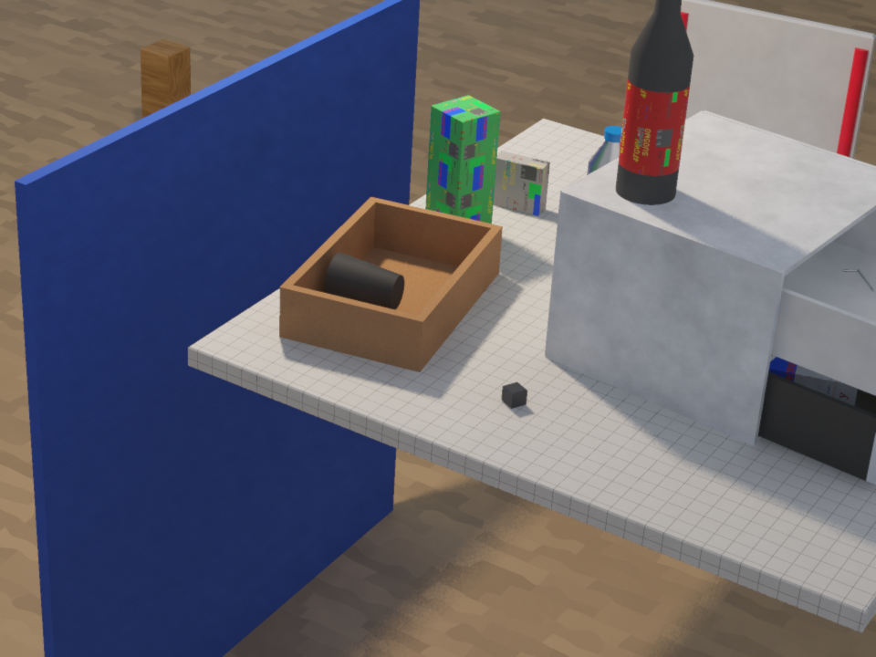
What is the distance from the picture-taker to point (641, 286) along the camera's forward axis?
2332 mm

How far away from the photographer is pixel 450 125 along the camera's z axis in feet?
8.713

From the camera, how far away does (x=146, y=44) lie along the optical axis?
5787mm

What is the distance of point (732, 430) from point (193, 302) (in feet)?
3.112

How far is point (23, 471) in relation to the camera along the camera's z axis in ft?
12.404

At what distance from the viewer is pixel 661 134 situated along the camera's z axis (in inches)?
90.12

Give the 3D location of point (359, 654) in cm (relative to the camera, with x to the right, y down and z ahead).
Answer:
(-14.0, 57.9, 334.8)

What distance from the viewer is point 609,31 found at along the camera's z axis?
6101mm

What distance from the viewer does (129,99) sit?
213.09 inches

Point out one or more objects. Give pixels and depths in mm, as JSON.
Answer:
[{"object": "box", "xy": [521, 183], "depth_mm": 2821}]

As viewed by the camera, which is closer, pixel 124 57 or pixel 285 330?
pixel 285 330

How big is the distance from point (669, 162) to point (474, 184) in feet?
1.478

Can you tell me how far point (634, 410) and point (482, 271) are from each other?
0.337m

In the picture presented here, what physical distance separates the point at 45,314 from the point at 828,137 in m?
1.921

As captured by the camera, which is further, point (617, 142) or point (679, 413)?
point (617, 142)

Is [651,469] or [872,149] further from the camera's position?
[872,149]

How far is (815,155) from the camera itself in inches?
98.20

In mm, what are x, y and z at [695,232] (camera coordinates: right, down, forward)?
(311, -116, 2278)
